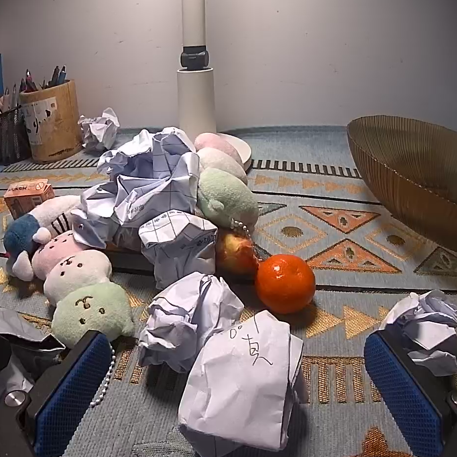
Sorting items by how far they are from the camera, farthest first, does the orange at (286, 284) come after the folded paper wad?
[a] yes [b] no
b
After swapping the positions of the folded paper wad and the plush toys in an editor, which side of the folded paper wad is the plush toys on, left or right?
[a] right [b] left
a
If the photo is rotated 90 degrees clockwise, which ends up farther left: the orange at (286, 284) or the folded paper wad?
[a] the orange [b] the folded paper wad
b
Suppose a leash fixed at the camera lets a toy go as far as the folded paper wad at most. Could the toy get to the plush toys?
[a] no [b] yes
a
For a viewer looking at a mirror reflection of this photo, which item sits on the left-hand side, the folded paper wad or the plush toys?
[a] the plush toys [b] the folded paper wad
b
